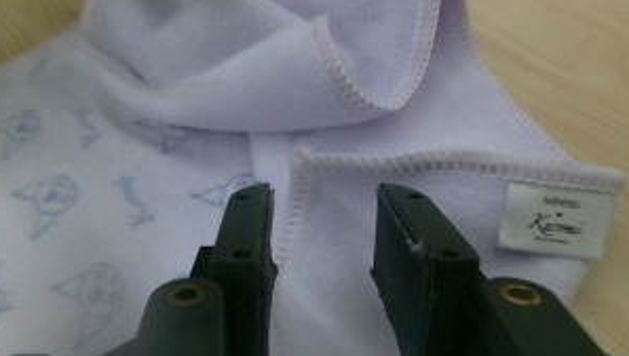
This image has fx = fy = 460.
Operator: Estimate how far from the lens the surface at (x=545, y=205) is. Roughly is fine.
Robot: 13 centimetres
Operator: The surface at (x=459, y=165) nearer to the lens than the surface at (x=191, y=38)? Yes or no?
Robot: yes
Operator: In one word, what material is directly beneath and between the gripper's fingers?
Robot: Fabric
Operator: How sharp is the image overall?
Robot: Slightly blurry
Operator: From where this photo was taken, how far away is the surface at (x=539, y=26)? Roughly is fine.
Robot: 20 centimetres
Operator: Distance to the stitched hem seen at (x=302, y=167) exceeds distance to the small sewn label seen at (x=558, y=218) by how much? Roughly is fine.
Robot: 3 centimetres
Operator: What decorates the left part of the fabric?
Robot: It has small blue-grey line drawings of cartoon-like figures printed on it.
